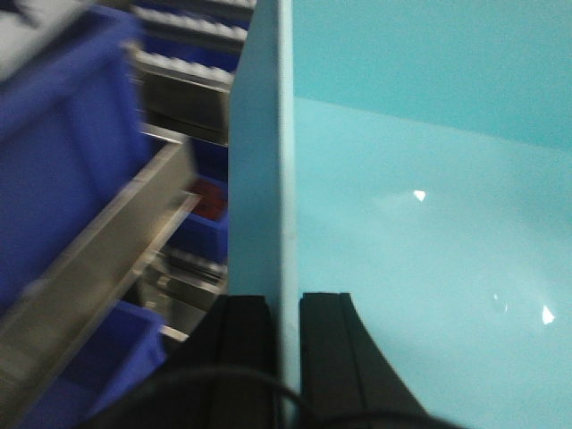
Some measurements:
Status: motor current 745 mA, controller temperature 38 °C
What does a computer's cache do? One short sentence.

It keeps frequently used data close at hand for faster access.

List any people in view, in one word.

None

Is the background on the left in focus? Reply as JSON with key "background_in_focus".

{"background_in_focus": false}

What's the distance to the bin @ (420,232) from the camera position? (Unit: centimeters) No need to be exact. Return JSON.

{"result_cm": 24}

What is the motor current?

745 mA

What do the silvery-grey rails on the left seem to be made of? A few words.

Metal, by the look

